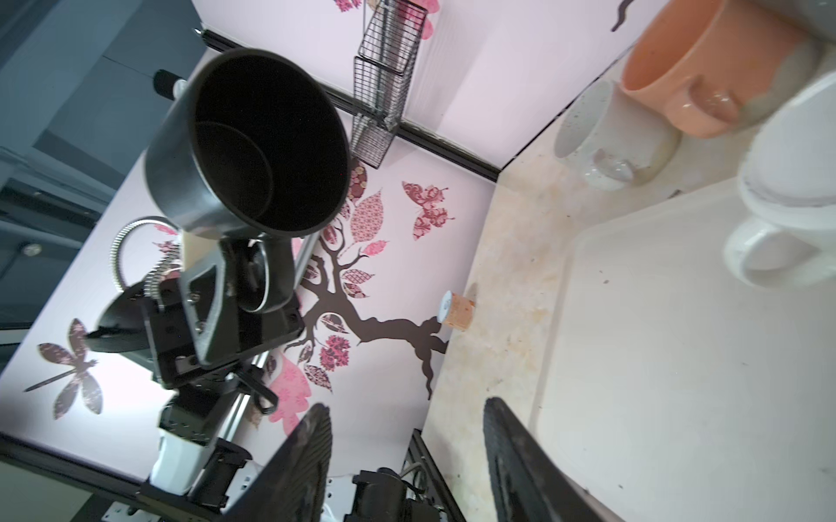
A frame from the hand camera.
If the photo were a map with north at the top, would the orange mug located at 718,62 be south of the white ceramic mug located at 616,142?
No.
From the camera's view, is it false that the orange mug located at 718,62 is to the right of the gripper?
No.
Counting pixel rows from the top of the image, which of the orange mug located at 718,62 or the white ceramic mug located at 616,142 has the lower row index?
The orange mug.
